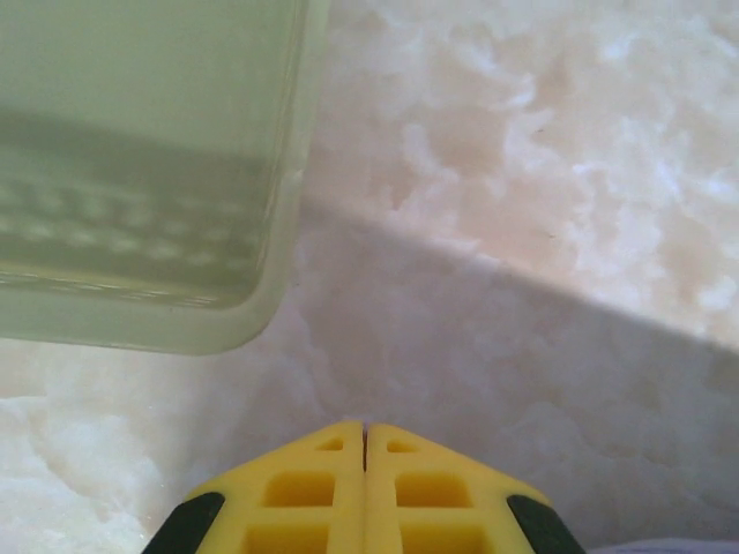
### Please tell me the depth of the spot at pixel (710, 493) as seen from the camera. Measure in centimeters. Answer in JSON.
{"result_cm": 22.2}

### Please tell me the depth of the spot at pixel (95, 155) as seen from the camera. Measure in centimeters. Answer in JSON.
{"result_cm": 17.8}

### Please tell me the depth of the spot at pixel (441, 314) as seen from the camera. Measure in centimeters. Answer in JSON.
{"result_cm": 20.1}

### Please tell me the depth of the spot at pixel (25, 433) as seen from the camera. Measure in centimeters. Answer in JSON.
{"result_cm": 16.6}

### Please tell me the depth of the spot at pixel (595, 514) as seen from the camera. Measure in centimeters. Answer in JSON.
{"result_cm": 20.8}

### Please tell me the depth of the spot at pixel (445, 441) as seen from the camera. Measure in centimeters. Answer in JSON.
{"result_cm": 19.7}

